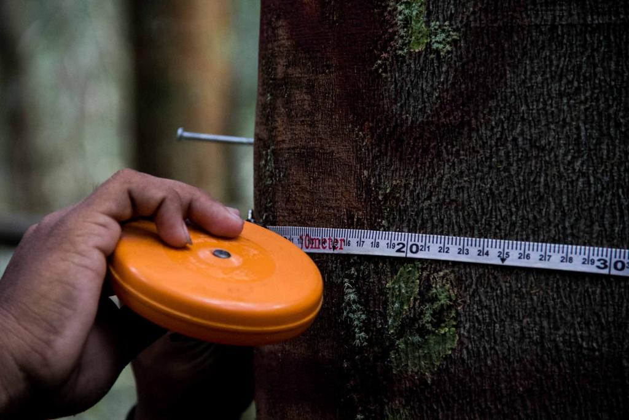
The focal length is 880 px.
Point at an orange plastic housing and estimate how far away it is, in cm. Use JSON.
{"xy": [218, 285], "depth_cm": 41.9}
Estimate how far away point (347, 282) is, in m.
0.489
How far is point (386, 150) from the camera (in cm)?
47.5
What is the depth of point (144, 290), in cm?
40.9
